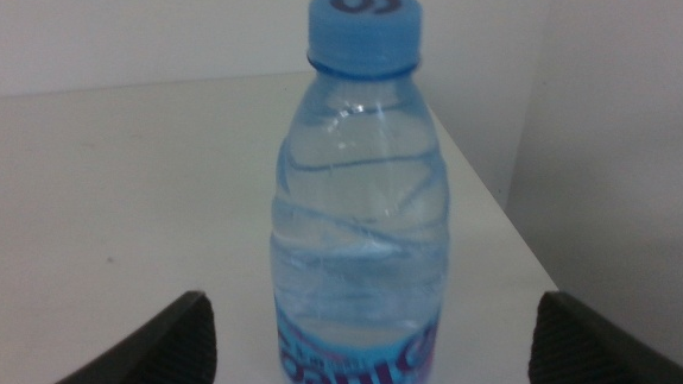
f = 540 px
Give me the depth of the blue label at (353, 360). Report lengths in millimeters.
That's 187 millimeters.
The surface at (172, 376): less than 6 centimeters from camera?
No.
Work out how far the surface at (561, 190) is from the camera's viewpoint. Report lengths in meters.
It's roughly 0.538 meters from the lens.
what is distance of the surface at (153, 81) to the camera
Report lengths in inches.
The camera is 18.8 inches from the surface at (153, 81).
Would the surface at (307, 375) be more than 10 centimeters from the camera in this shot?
Yes.
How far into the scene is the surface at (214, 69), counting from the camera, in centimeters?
48.5 centimeters, roughly.
